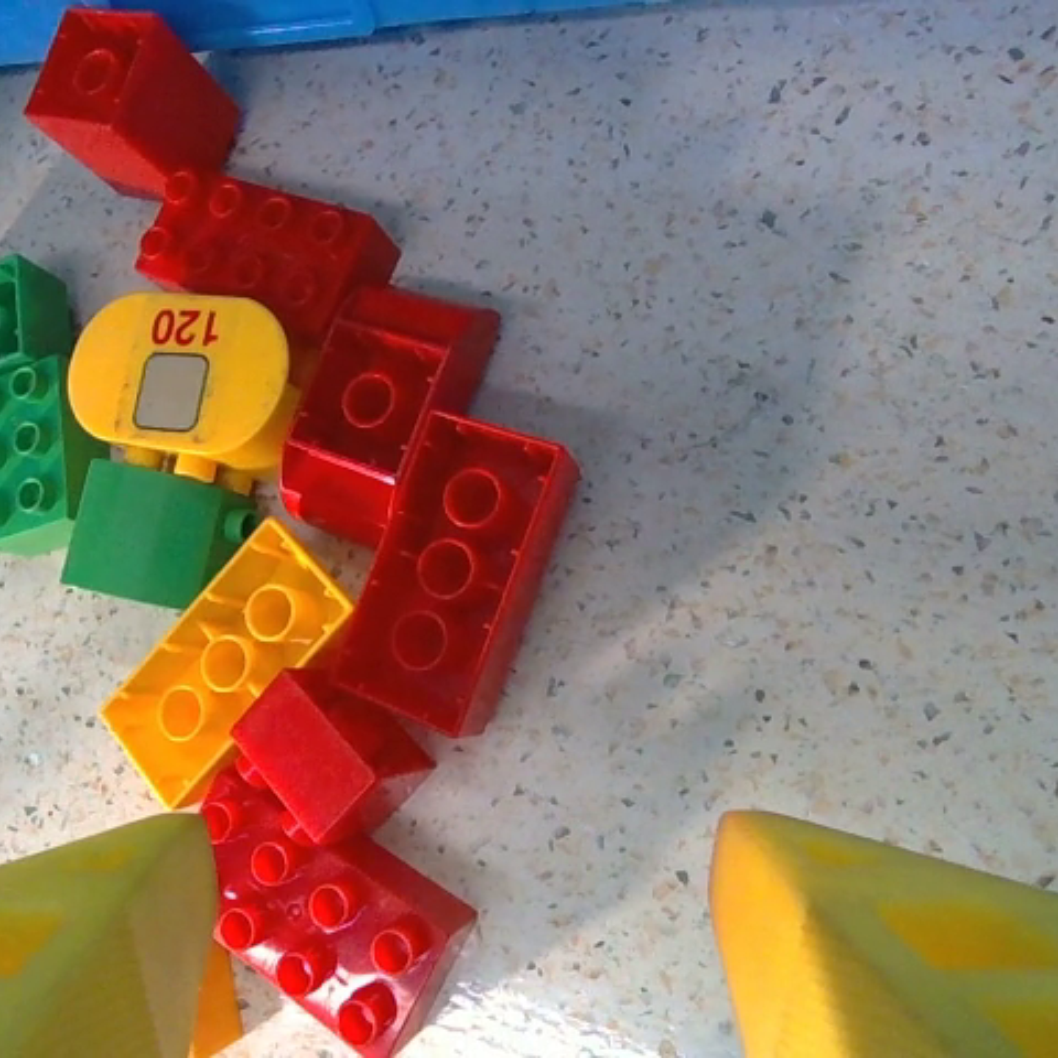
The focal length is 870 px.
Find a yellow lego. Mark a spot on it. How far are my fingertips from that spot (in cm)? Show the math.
Where the fingertips would meet: pixel (461, 858), depth ≈ 9.3 cm
Yellow lego: pixel (272, 611), depth ≈ 19.9 cm
Ahead = object depth − fingertip depth = 19.9 − 9.3 = 10.6 cm
Right of the fingertips ≈ -4.2 cm
Down from the fingertips ≈ -1.8 cm
Distance = √(ahead² + right² + down²) = √(10.6² + (-4.2)² + (-1.8)²) = 11.5 cm
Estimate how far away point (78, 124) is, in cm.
21.5
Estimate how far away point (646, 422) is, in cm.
19.5
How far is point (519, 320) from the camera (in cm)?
21.0
